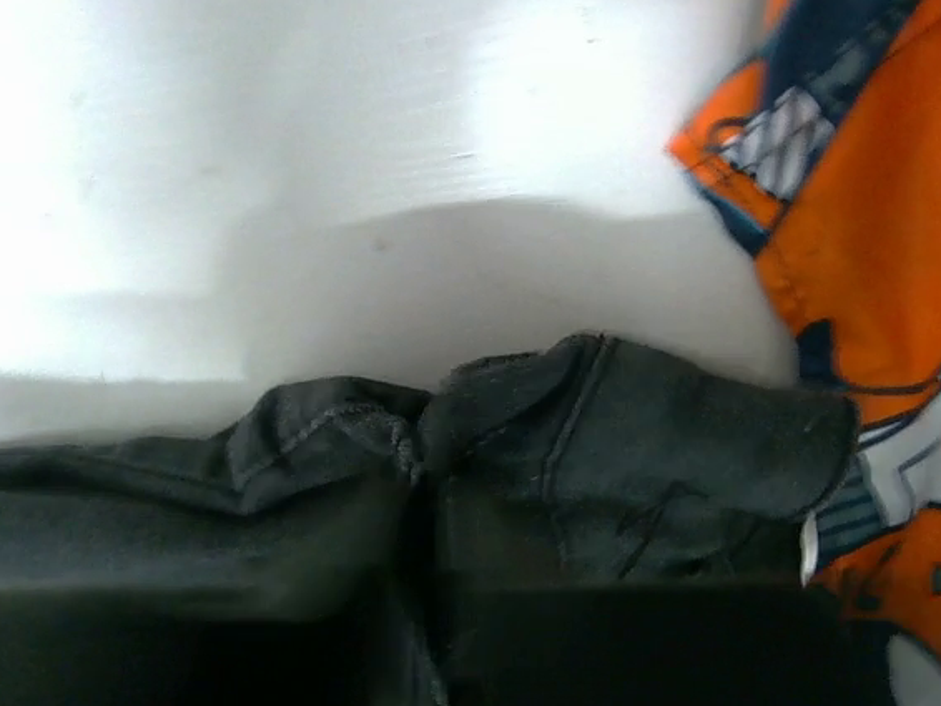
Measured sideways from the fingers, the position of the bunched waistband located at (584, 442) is 37 mm to the right.
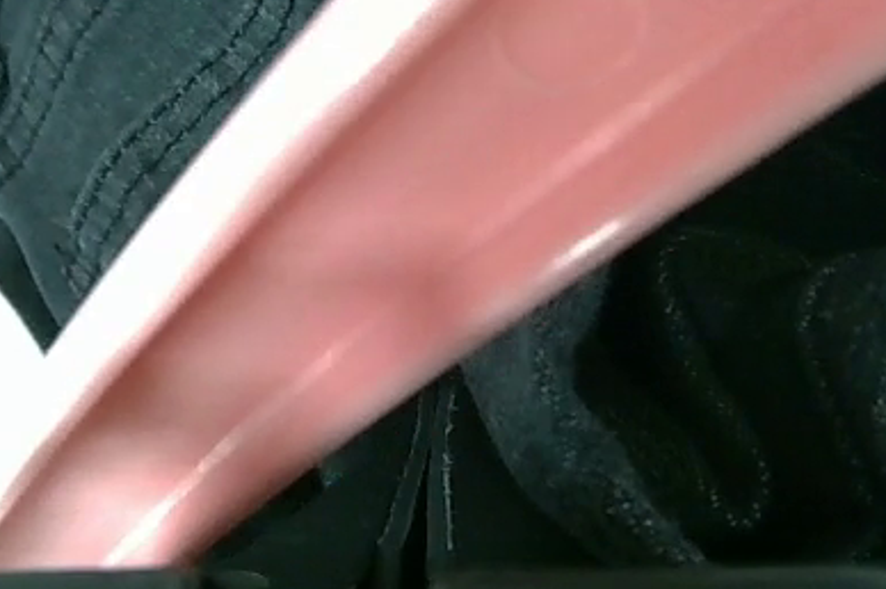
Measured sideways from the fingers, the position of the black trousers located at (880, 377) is 52 mm to the right.
